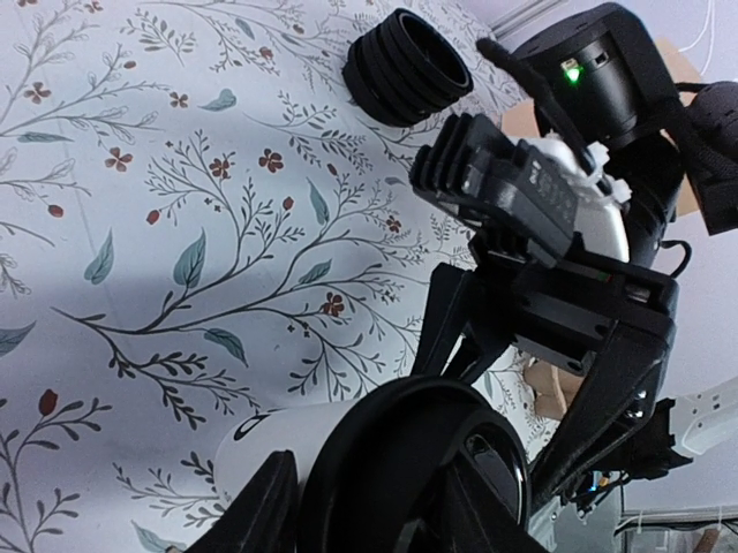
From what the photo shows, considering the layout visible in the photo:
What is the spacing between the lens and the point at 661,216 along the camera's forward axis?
0.154 m

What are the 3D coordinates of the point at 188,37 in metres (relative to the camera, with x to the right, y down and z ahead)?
(-0.115, -0.152, 0.207)

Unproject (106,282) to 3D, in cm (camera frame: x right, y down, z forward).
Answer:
(-11.6, 0.5, 15.1)

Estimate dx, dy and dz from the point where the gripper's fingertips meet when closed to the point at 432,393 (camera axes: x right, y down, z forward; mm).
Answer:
(19, -17, 14)

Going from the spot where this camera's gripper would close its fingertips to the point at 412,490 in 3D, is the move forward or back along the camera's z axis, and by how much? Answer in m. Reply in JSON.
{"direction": "back", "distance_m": 0.017}

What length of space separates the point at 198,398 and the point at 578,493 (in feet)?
1.539

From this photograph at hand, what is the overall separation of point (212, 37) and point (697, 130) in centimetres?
30.0

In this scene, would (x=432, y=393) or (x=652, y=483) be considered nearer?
(x=432, y=393)

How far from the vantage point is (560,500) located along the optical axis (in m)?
0.368

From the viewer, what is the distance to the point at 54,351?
127mm

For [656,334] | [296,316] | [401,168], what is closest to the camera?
[656,334]

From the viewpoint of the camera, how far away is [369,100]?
286 mm

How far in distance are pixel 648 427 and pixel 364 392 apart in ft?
1.200

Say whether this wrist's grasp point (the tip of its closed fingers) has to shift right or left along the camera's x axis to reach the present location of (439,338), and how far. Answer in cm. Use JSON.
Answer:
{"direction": "right", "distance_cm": 3.3}

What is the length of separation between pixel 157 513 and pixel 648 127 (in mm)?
288

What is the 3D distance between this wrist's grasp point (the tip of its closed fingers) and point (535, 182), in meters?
0.087

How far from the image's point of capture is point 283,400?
0.641 ft

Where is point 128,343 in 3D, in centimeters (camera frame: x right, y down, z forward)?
(-10.5, 3.2, 15.1)

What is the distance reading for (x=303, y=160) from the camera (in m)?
0.248

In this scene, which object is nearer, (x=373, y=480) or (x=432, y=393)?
(x=373, y=480)

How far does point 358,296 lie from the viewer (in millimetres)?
249

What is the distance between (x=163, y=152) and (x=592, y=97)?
0.696 feet

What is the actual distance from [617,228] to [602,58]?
7.9cm

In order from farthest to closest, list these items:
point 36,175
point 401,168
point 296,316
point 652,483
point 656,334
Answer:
1. point 652,483
2. point 401,168
3. point 296,316
4. point 36,175
5. point 656,334

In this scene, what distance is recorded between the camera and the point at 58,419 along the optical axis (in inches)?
4.74

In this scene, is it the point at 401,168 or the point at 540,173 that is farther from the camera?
the point at 401,168

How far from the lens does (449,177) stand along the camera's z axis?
95 mm
